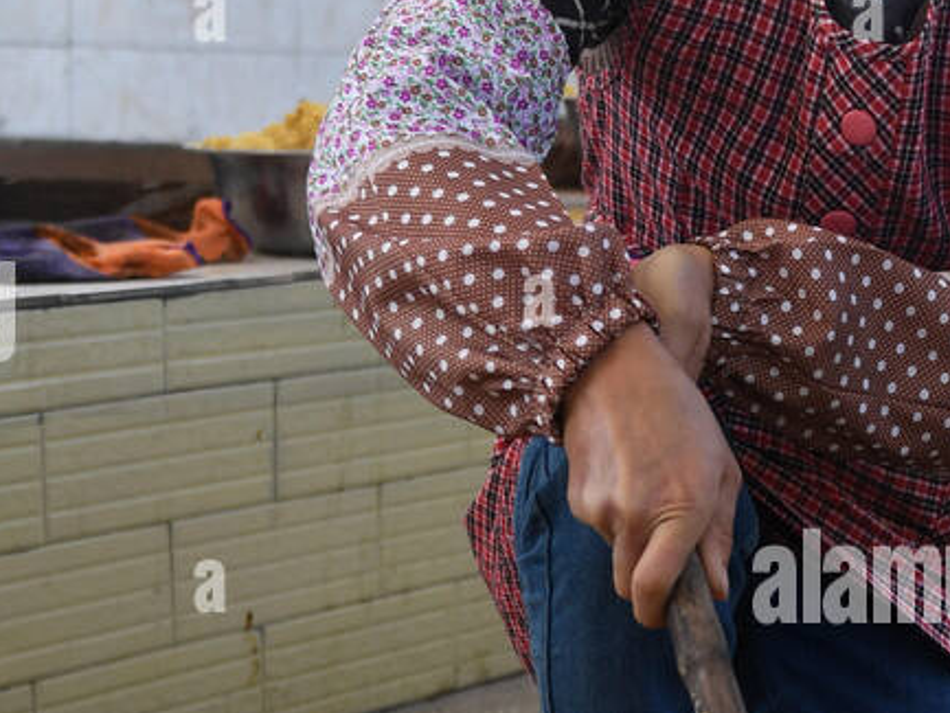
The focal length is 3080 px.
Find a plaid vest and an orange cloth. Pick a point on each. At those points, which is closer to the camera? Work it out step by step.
Plaid vest: pixel (845, 150), depth: about 204.6 cm
Orange cloth: pixel (156, 244), depth: about 298.7 cm
Compare the depths: 204.6 < 298.7
Closer: plaid vest
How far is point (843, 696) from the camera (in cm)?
206.8
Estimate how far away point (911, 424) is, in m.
1.898
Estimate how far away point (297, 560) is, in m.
3.130
